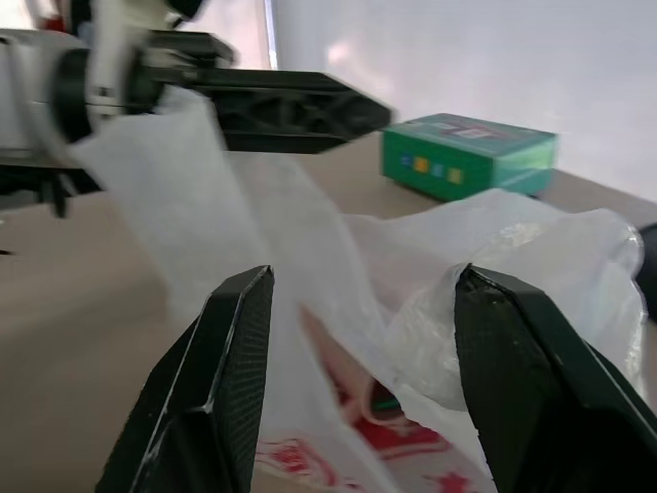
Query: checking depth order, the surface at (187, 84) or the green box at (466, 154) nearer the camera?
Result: The surface at (187, 84) is closer.
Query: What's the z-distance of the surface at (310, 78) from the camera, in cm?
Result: Estimated at 14.8 centimetres.
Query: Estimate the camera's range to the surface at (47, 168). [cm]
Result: Looks like 18.3 centimetres.
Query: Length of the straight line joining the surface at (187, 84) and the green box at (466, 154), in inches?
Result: About 14.4 inches.
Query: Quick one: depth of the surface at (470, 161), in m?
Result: I'd estimate 0.447 metres.
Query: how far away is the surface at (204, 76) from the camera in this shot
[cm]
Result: Roughly 15.3 centimetres.
